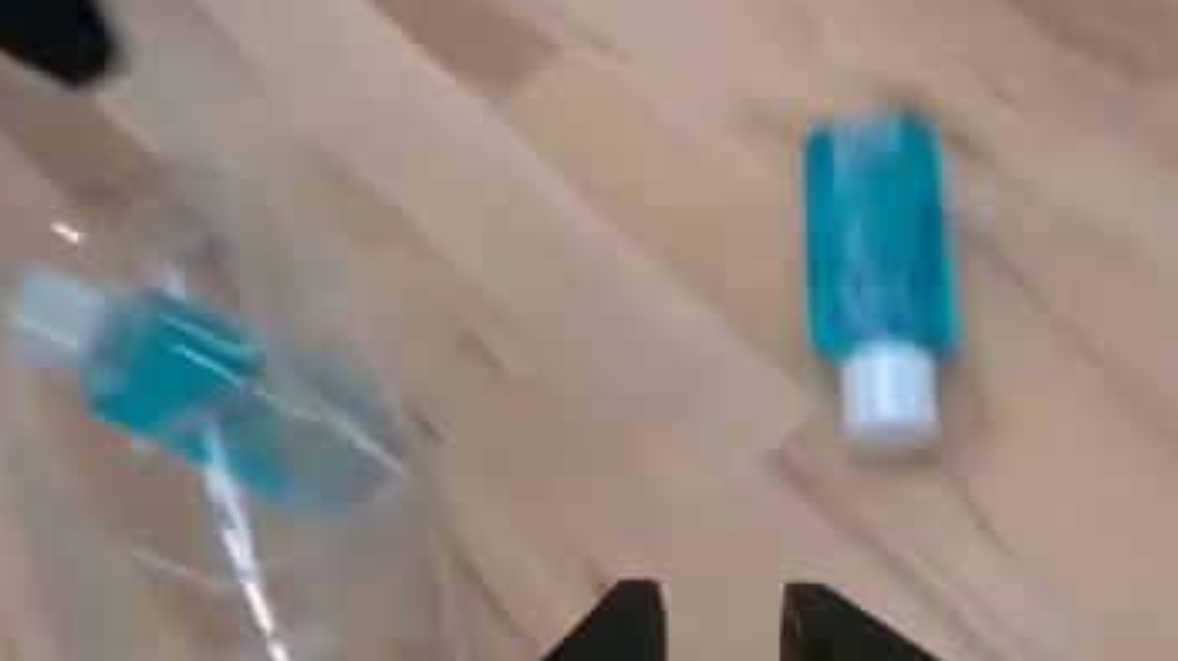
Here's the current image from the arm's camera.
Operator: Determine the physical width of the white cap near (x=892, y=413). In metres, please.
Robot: 0.021 meters.
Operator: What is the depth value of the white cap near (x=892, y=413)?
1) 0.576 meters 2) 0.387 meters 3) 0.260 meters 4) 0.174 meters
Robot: 3)
